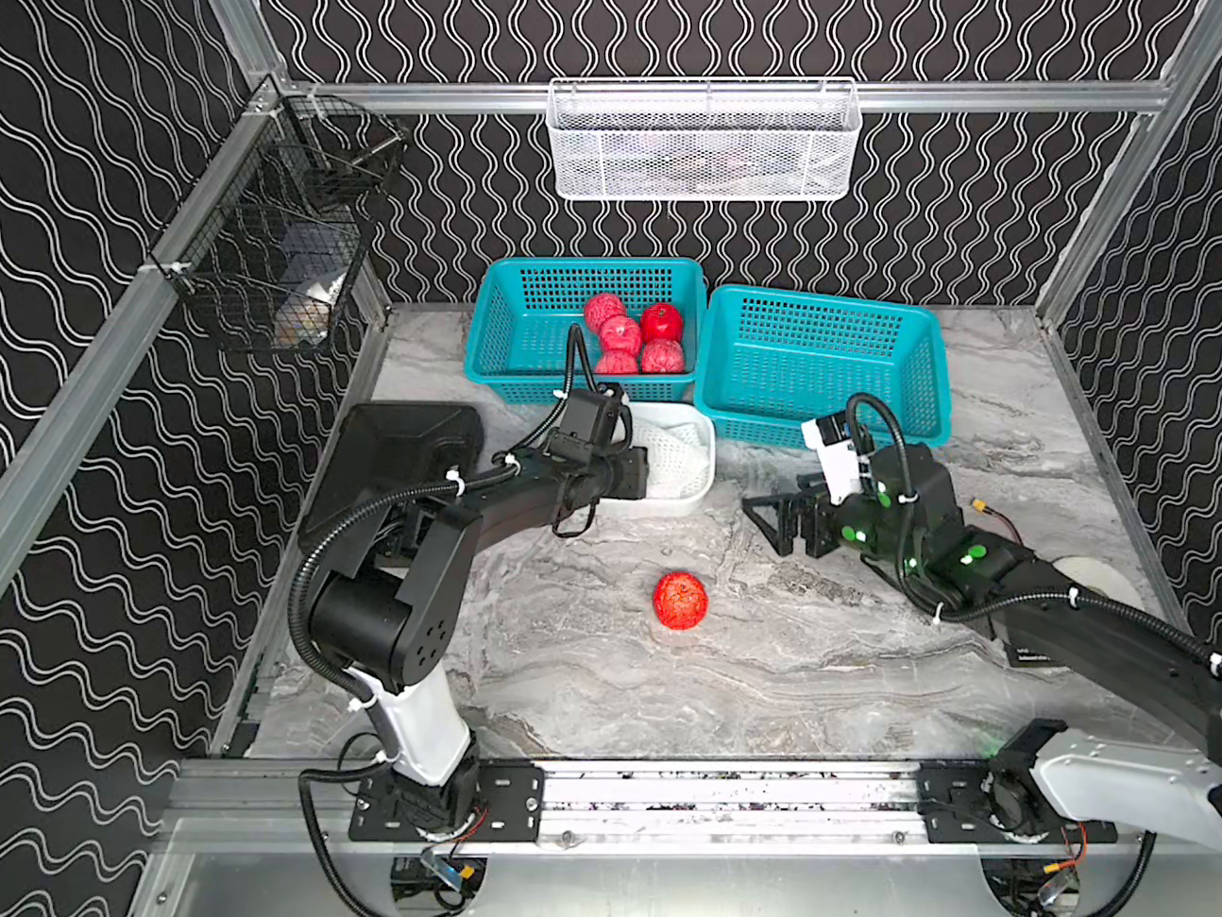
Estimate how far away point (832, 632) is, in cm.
88.0
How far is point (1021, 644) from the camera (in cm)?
57.1
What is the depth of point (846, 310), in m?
1.100
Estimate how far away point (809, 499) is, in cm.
71.9
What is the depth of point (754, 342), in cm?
115.4
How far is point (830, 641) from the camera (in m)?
0.872
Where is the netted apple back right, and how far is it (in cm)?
(601, 309), 113.7 cm
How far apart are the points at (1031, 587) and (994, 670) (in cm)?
34.1
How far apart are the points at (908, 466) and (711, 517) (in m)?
0.417
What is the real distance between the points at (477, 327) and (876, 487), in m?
0.659
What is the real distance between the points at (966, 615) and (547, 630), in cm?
50.8
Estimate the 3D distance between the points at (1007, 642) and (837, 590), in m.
0.343
